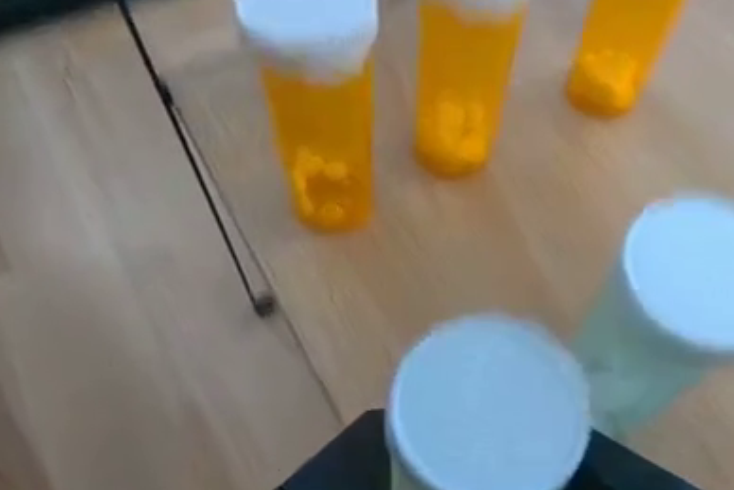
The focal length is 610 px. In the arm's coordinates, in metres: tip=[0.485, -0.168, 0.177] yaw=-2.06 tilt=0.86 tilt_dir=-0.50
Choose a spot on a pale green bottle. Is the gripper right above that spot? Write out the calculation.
Pale green bottle: at (487, 432)
Spot straight below the gripper: (472, 432)
Error right in the picture ≈ -0.002 m
Error up in the picture ≈ -0.011 m
Picture right, in the arm's axes = (cos(yaw), sin(yaw)) = (cos(-2.06), sin(-2.06)) = (-0.470, -0.883)
Picture up, in the arm's axes = (-sin(yaw), cos(yaw)) = (0.883, -0.470)
Move = error right * picture right + error up * picture up = -0.002 * (-0.470, -0.883) + (-0.011) * (0.883, -0.470) = (-0.009, 0.007) m
Goal = tip + move = (0.485, -0.168) + (-0.009, 0.007) = (0.476, -0.161) m
Distance to move = sqrt((-0.009)^2 + 0.007^2) = 0.011 m
Lined up (within 0.02 m)? 0.011 < 0.02, so yes
